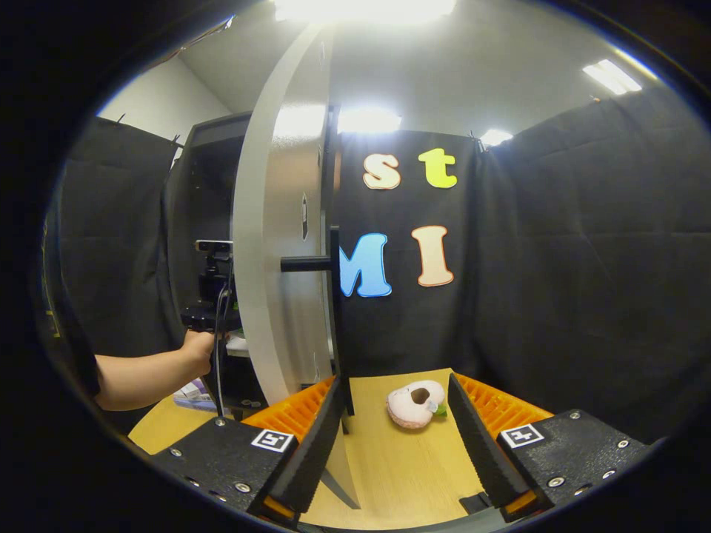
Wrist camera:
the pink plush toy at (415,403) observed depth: 50 centimetres
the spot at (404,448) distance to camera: 39 centimetres
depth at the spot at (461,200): 98 centimetres
